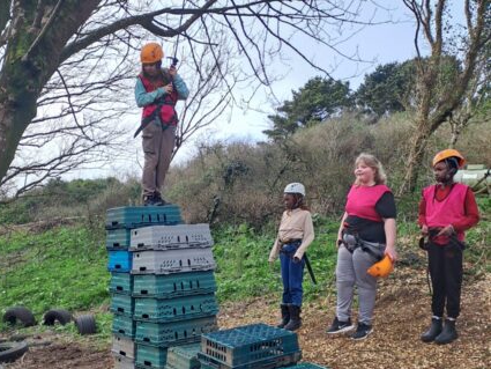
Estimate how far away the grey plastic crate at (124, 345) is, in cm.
534.4
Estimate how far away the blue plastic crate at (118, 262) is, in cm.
531.2
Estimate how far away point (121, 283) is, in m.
5.332
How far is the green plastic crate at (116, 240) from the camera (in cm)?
532.0
